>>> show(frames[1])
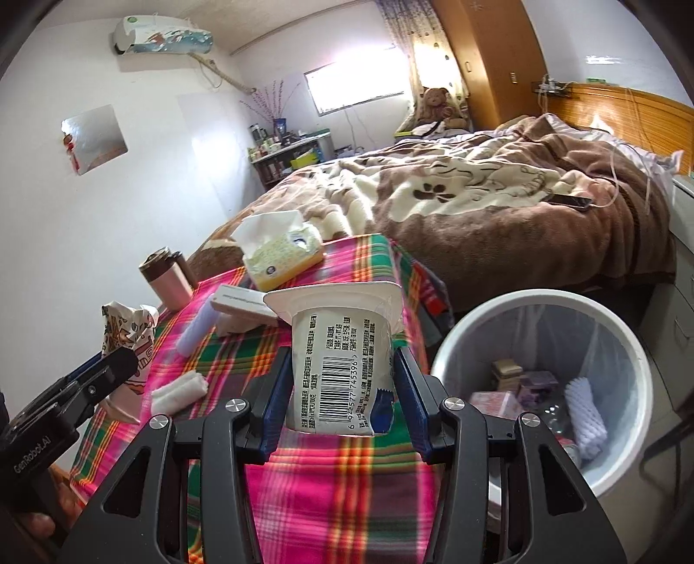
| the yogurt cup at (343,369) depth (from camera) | 4 inches |
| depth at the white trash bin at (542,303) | 10 inches |
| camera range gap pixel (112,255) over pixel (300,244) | 22 inches |
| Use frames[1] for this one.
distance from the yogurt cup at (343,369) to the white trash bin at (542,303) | 11 inches |
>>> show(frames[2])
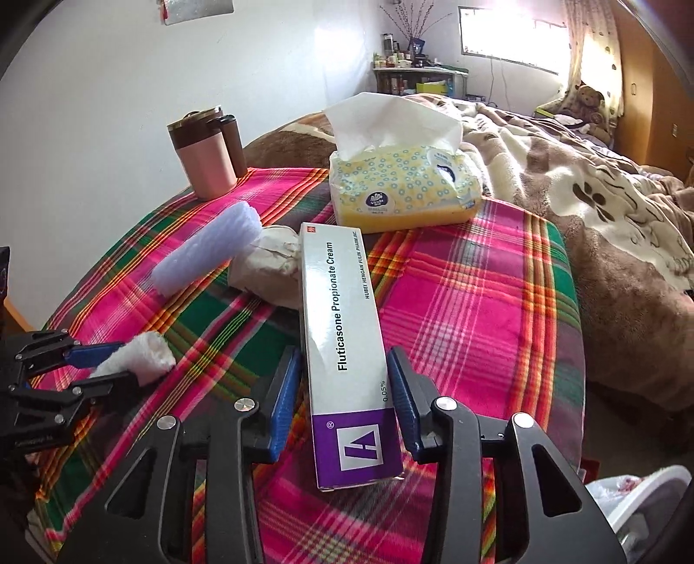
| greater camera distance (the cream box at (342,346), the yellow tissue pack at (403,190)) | the yellow tissue pack |
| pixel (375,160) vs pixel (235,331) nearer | pixel (235,331) |
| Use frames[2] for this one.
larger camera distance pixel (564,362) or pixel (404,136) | pixel (404,136) |
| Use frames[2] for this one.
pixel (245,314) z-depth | 7 inches |
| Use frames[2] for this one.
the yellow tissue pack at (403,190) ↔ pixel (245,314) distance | 6 inches |
